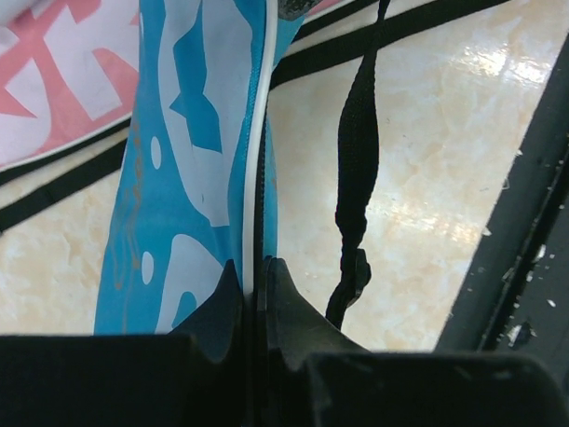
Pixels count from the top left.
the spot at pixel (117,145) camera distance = 30.6 cm.
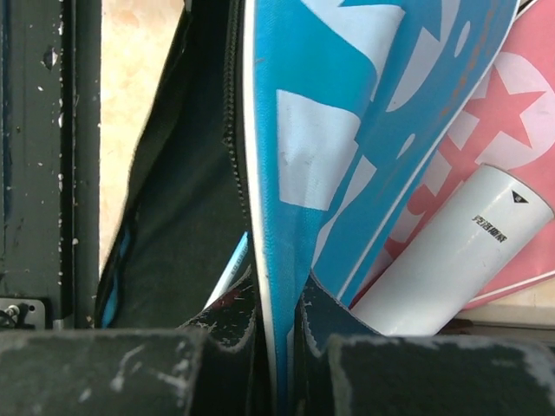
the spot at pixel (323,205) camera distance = 10.3 cm.
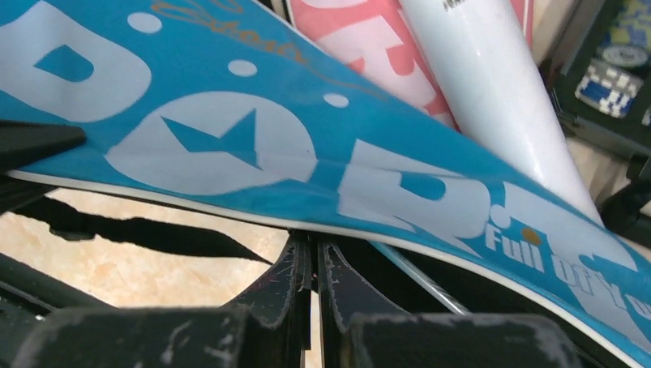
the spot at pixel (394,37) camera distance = 28.1 cm.
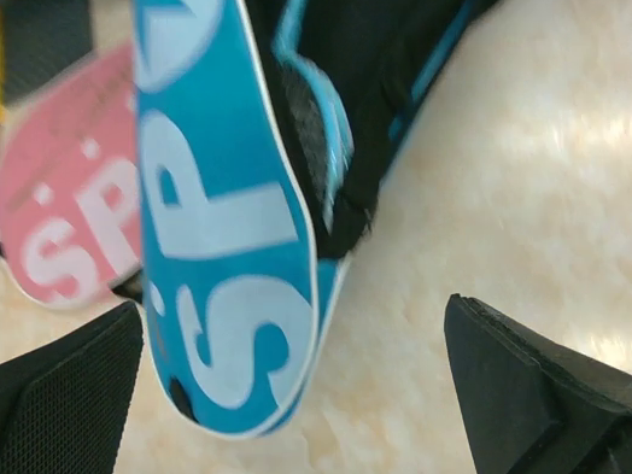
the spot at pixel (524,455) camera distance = 9.3 cm.
